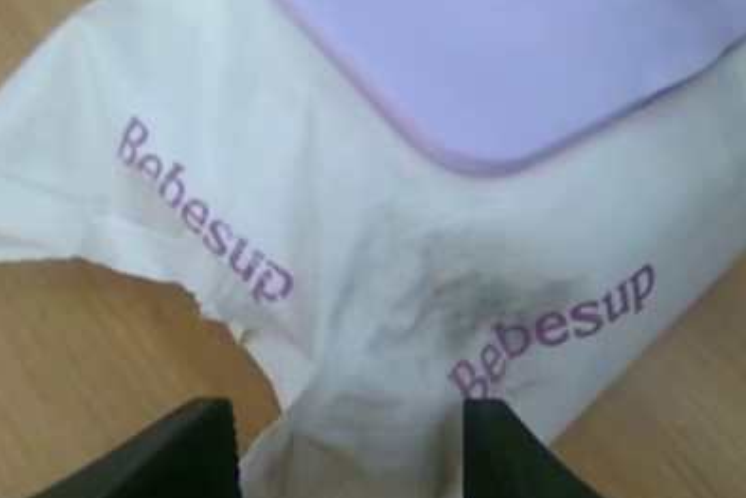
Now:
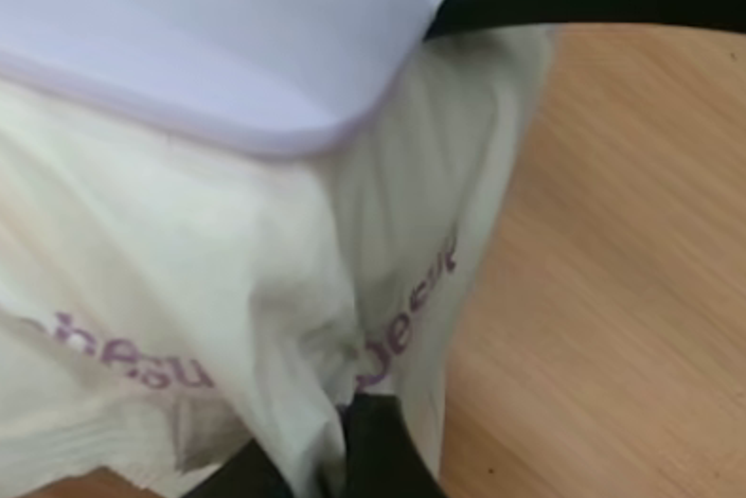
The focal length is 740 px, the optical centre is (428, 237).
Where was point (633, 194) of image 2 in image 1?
out of view
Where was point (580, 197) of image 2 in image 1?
out of view
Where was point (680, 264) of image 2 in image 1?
out of view
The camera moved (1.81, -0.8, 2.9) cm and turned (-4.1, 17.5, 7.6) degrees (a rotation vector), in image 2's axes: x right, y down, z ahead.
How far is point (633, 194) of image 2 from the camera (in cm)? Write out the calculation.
Same point in image 1: out of view, so can't triangulate
Estimated depth ≈ 23.8 cm
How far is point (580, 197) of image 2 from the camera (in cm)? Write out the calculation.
Same point in image 1: out of view, so can't triangulate
Estimated depth ≈ 22.8 cm
